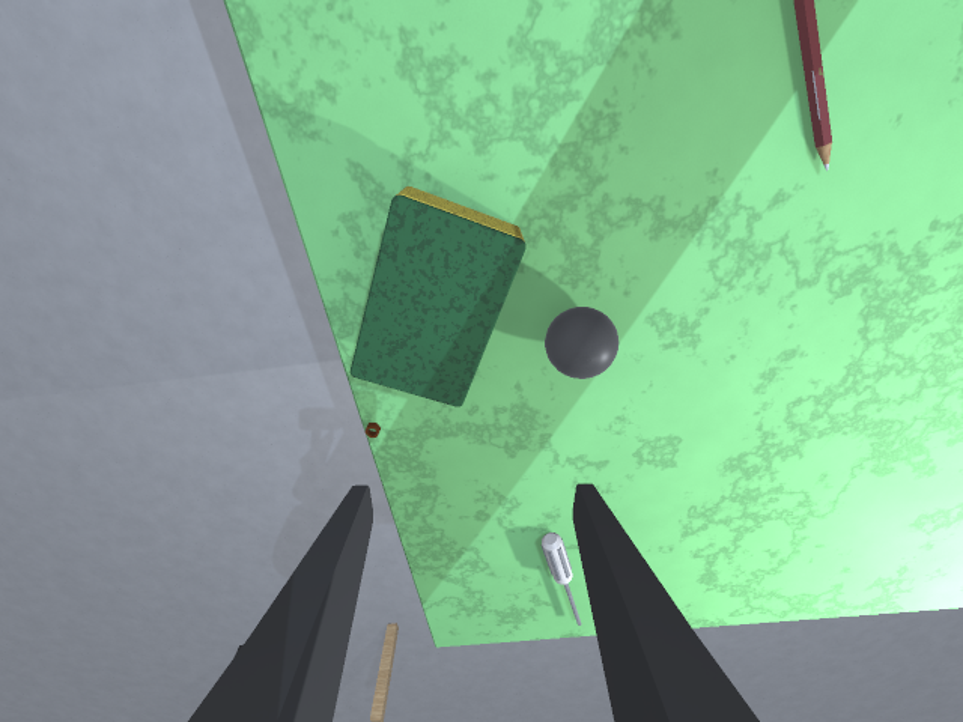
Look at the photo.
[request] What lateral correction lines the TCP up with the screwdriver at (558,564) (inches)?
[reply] right: 2.8 in
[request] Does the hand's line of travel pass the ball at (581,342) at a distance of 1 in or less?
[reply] no
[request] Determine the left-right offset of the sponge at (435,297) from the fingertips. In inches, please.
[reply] left: 0.8 in
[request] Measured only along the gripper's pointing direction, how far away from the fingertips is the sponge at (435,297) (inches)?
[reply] 4.4 in
